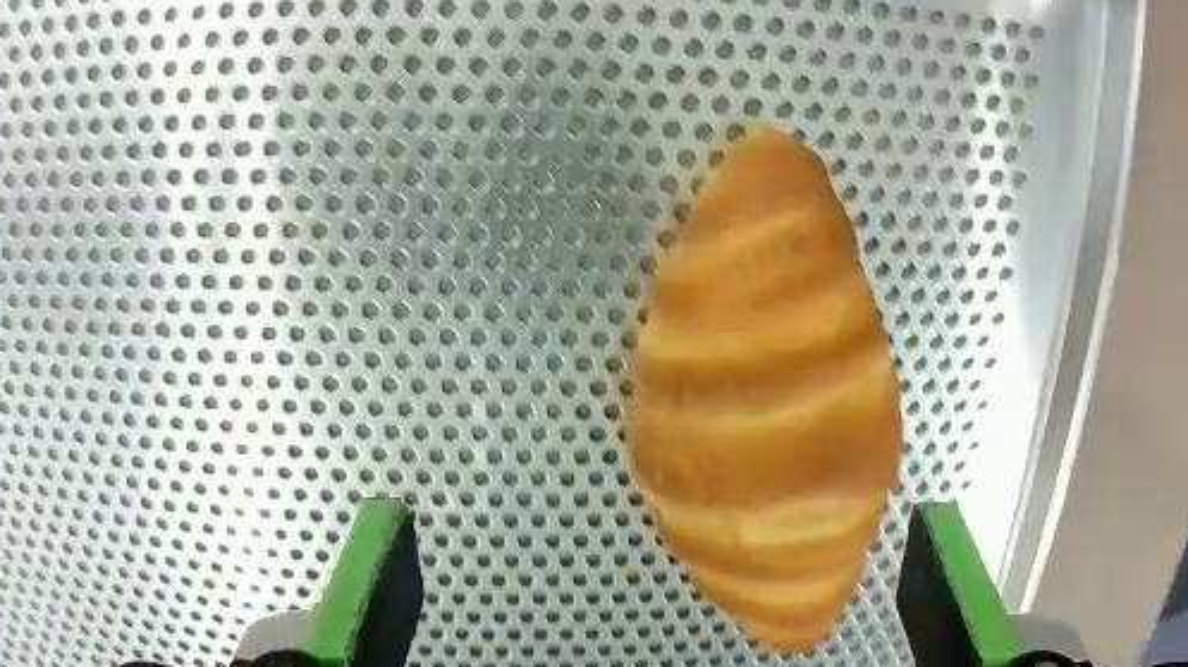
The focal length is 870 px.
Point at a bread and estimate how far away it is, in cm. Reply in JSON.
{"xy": [763, 412], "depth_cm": 19.2}
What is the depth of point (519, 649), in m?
0.254
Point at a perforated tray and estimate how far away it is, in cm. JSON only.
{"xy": [295, 173], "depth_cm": 20.8}
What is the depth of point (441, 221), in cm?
21.4
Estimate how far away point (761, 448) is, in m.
0.193
